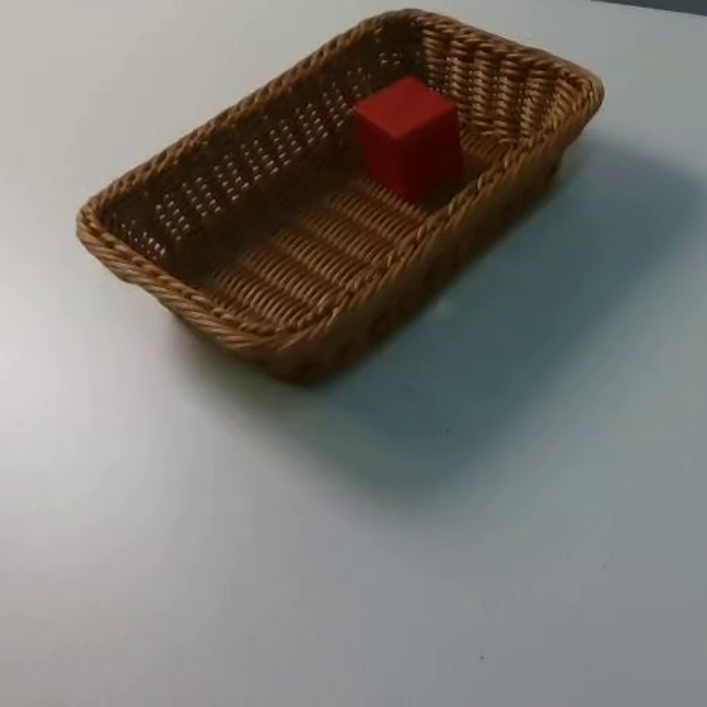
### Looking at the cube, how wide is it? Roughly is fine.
Approx. 7 cm

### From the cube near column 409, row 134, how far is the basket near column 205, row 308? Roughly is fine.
Approx. 18 cm

